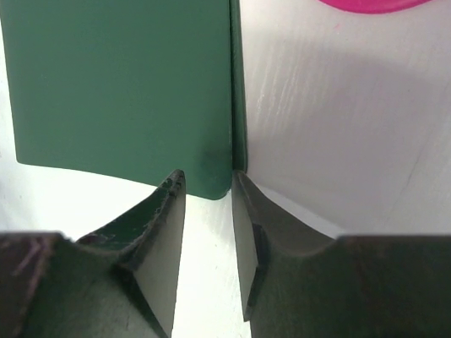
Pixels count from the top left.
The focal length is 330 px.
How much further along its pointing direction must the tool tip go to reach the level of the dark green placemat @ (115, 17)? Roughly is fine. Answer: 0.09 m
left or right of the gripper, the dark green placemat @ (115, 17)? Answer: left
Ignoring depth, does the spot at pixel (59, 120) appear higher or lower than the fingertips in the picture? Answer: higher
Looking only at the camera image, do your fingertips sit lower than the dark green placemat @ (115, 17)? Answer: yes
